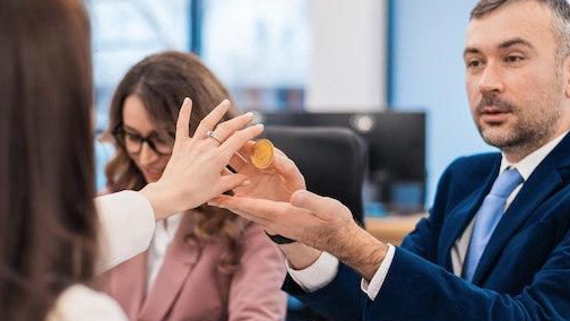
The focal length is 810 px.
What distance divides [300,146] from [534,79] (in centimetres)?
63

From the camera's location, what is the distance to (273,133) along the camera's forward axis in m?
2.01

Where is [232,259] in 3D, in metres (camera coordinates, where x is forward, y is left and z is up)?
(1.72, 0.11, -0.21)

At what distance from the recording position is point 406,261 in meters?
1.25

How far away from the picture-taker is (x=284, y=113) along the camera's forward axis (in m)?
3.52

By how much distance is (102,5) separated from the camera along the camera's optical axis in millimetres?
6338

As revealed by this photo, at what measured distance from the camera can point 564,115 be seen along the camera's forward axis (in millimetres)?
1550

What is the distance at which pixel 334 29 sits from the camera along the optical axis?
551 cm

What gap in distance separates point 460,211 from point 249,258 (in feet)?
1.50

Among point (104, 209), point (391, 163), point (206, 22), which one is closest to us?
point (104, 209)

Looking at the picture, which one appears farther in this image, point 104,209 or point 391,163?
point 391,163

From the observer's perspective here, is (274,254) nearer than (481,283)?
No

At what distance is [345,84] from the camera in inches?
215

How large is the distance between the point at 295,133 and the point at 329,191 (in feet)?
0.58

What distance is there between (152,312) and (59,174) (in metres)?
1.01

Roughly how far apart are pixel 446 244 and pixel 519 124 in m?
0.27

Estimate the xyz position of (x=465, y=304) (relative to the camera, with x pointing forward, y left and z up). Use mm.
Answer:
(1226, -275, -220)

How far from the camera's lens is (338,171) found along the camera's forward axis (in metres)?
1.94

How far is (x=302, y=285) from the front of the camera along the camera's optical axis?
1.45 metres

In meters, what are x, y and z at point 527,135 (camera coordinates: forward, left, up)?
(1.51, -0.45, 0.05)

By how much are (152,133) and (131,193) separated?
62cm

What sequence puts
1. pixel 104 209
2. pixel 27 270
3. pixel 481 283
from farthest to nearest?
1. pixel 481 283
2. pixel 104 209
3. pixel 27 270
